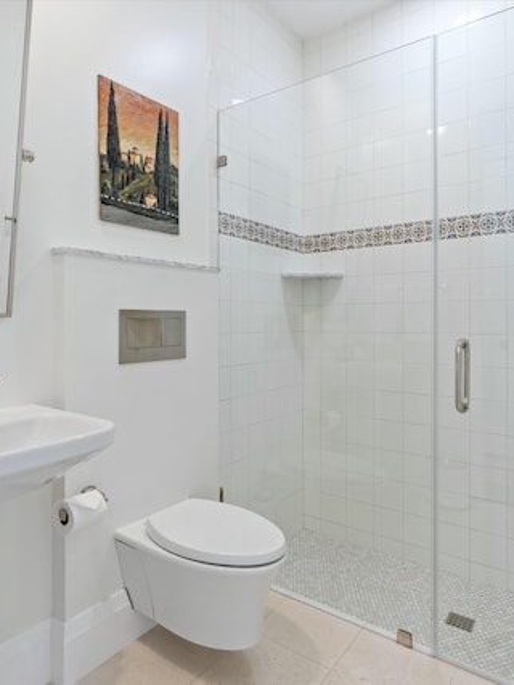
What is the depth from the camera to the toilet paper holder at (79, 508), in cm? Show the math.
Edges: (57, 521), (106, 496)
Real span across the view ≈ 16.2 cm
Span in the image = √((106 - 57)² + (521 - 496)²) = 55 px
Focal length ≈ 480 px
Depth = focal length · real span / span in the image = 480 · 16.2 / 55 = 141.4 cm
